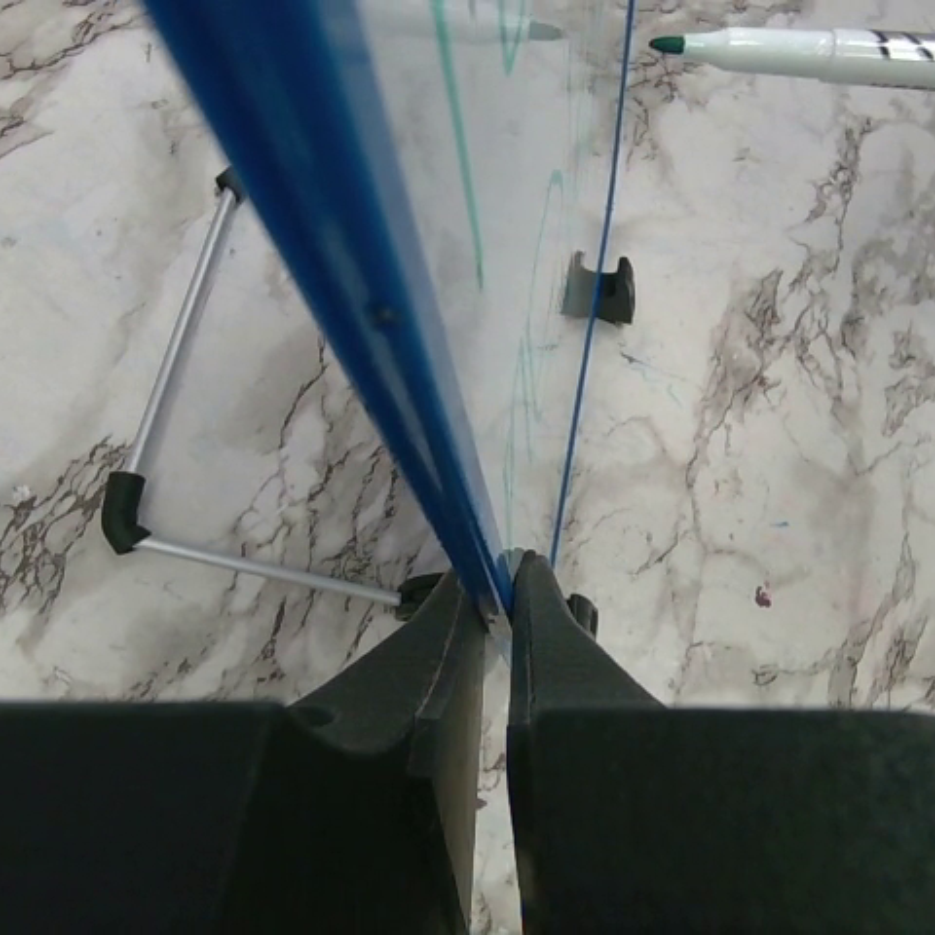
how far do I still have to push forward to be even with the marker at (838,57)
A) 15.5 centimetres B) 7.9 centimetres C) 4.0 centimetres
B

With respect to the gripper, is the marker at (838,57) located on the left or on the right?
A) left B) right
B

